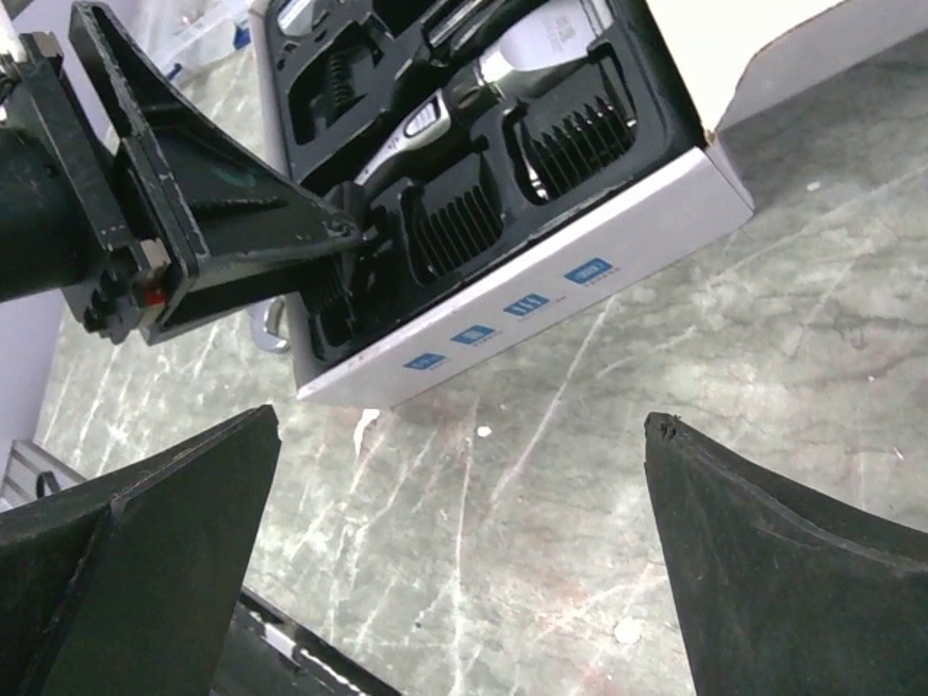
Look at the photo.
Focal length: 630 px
Input: What lateral offset separates the white box near (674, 203) from the gripper's fingertips?
Output: For the white box near (674, 203): 7.1 centimeters to the right.
Input: Is the gripper going to be short of the white box near (674, 203) even after moving 6 centimeters in the direction it points? Return a boolean.
Output: True
